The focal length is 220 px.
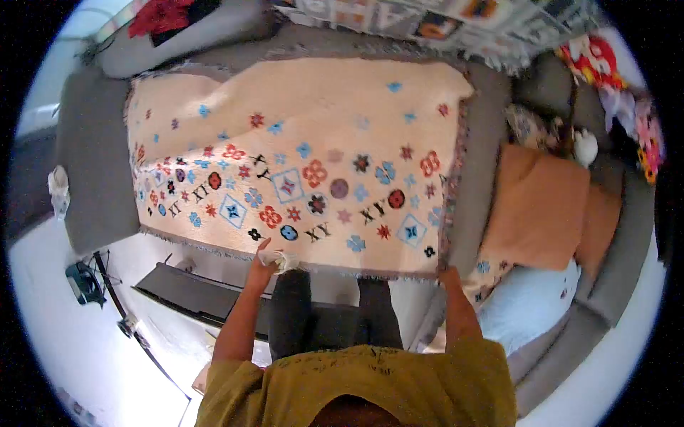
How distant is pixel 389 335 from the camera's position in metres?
0.58

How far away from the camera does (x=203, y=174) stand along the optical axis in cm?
56.3

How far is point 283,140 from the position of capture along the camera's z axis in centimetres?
51.9

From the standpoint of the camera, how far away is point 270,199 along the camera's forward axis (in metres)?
0.58

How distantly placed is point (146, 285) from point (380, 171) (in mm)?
1610

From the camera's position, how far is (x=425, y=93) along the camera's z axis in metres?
0.48

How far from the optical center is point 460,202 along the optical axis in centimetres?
57.8

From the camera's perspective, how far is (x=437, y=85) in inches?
18.39

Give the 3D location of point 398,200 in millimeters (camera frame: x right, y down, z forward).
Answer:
(157, -36, 570)

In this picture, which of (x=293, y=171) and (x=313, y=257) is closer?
(x=293, y=171)

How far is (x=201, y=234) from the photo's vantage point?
67.8 centimetres

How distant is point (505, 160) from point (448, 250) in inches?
13.97

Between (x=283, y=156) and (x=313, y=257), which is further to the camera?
(x=313, y=257)

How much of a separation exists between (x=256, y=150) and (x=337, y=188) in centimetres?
23.7

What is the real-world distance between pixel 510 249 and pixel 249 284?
0.87 metres

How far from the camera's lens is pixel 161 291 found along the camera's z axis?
3.338 feet

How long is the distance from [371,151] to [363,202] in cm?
13.5

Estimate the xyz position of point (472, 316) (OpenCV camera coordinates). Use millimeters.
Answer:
(313, 242, 405)

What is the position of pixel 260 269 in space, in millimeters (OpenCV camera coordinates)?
(-196, 139, 509)

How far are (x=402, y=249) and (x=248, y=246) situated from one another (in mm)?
490
